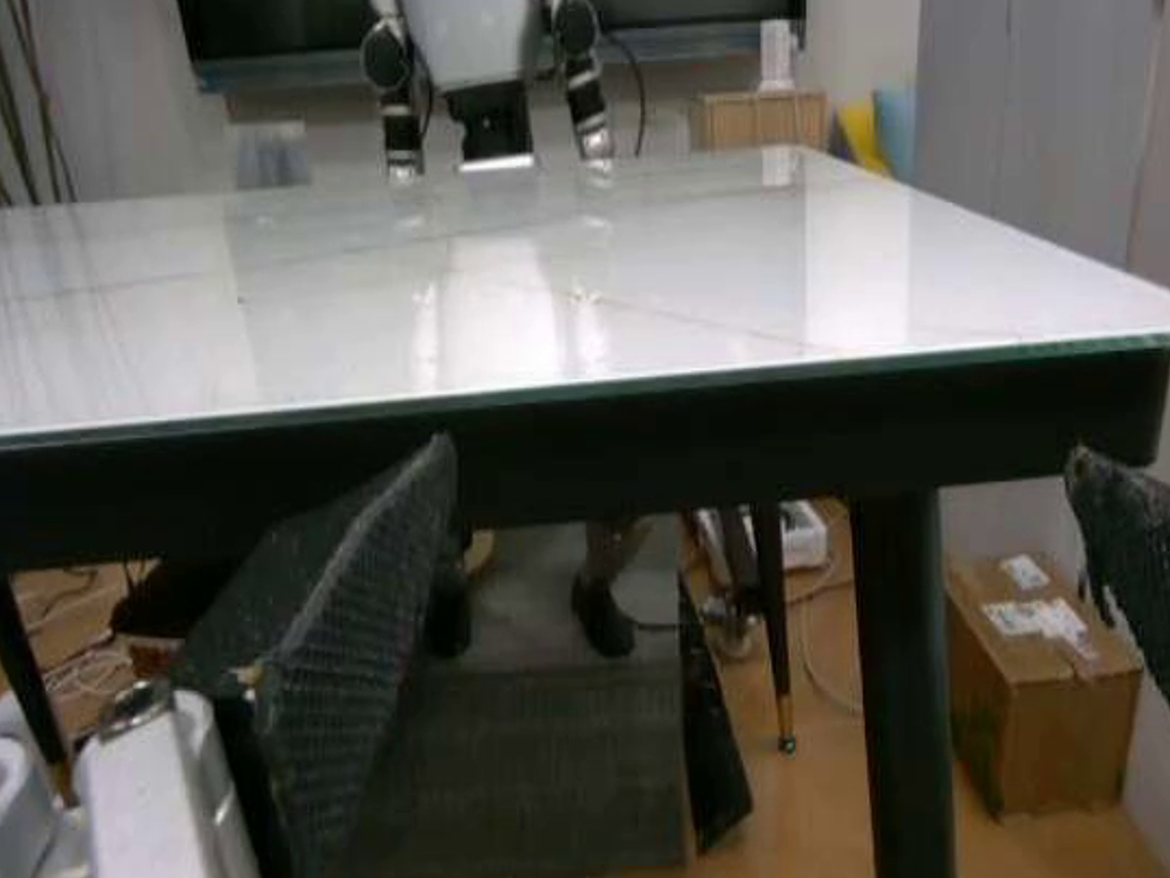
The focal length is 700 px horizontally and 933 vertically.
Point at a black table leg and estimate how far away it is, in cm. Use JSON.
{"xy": [896, 534], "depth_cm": 35.2}
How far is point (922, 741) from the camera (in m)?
0.381
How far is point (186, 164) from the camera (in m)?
2.433
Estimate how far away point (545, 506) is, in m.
0.269
